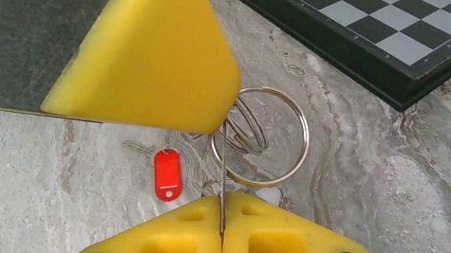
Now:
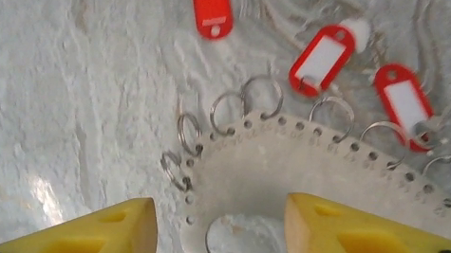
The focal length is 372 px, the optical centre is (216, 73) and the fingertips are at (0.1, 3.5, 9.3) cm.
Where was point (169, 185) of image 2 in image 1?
out of view
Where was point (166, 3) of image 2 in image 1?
[134, 172]
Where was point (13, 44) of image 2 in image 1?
[9, 200]
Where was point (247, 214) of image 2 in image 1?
out of view
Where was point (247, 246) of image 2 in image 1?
out of view
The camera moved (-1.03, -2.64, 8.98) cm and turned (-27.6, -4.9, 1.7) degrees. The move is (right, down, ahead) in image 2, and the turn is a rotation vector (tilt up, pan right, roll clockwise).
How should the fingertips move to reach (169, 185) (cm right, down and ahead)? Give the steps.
Match in image 1: out of view, so can't triangulate
Depth ≈ 19.3 cm
Right of the camera = (x - centre x) × depth / focal length = (169 - 216) × 19.3 / 372 = -2.4 cm
Down from the camera = (y - centre y) × depth / focal length = (185 - 73) × 19.3 / 372 = 5.8 cm
From the fingertips = (right, down, depth) - fingertips = (-2.4, 5.8, 19.3) - (0.1, 3.5, 9.3) = (-2.5, 2.3, 10.0) cm
Between the fingers? no
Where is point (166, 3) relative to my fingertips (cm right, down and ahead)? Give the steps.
Match in image 1: (134, 172)
Lens distortion: small, but the shift is too small to rely on once the turn is undone
Depth ≈ 23.3 cm
Right of the camera = (x - centre x) × depth / focal length = (166 - 216) × 23.3 / 372 = -3.1 cm
Down from the camera = (y - centre y) × depth / focal length = (3 - 73) × 23.3 / 372 = -4.4 cm
From the fingertips = (right, down, depth) - fingertips = (-3.1, -4.4, 23.3) - (0.1, 3.5, 9.3) = (-3.2, -7.9, 14.0) cm
Between the fingers? no
